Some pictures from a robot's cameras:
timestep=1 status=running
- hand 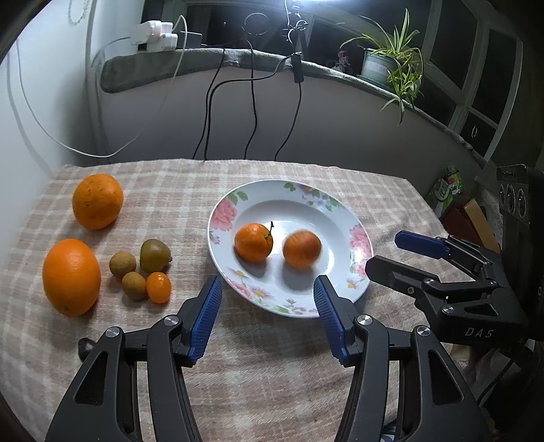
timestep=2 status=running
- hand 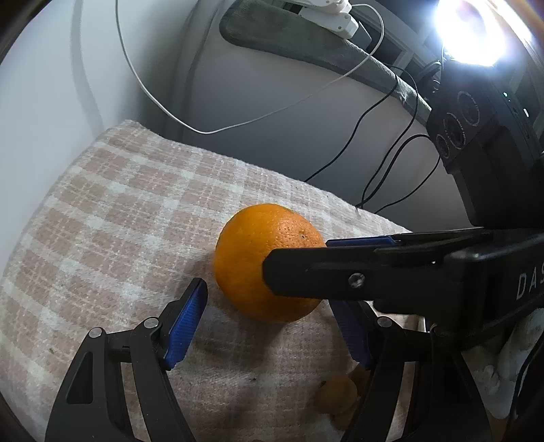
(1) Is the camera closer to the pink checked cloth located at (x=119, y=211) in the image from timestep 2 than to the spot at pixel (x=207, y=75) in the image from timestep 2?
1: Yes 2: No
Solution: 1
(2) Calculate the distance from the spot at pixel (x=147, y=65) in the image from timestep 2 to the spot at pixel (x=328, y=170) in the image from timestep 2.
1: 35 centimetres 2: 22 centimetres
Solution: 1
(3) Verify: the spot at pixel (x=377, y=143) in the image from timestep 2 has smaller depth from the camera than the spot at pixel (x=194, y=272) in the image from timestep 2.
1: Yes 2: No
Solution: 2
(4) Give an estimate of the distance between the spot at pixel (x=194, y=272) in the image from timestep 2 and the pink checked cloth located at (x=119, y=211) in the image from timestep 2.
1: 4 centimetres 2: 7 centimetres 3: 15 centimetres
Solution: 2
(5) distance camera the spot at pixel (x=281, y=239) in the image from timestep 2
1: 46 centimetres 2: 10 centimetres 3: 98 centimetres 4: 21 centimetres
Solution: 2
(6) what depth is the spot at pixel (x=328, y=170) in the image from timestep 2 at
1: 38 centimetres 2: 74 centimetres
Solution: 1
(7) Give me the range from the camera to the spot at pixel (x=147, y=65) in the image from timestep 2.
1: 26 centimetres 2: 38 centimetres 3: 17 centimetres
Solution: 3
